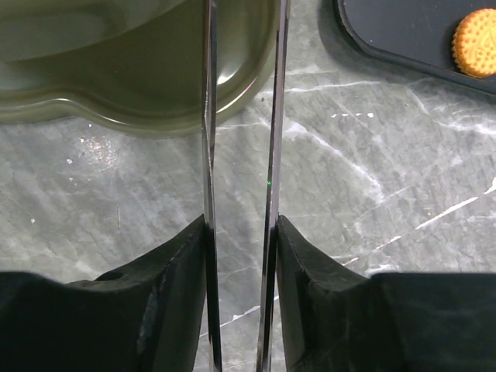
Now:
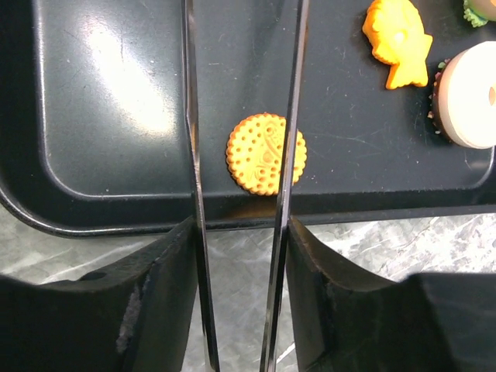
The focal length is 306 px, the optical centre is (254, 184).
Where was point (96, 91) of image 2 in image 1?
out of view
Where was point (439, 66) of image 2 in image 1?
out of view
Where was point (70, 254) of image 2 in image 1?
[335, 74]
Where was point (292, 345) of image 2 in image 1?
[453, 207]
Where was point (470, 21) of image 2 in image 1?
out of view
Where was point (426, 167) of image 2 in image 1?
out of view
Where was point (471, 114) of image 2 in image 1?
out of view
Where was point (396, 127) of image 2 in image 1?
out of view
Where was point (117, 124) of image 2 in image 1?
out of view
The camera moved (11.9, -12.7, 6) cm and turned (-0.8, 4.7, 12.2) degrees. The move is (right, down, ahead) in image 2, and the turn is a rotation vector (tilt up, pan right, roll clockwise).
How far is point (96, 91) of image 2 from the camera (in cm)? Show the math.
Same point in image 1: out of view, so can't triangulate
Estimated depth ≈ 15.6 cm
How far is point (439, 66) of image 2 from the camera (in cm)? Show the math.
Same point in image 1: out of view, so can't triangulate
Estimated depth ≈ 21.2 cm
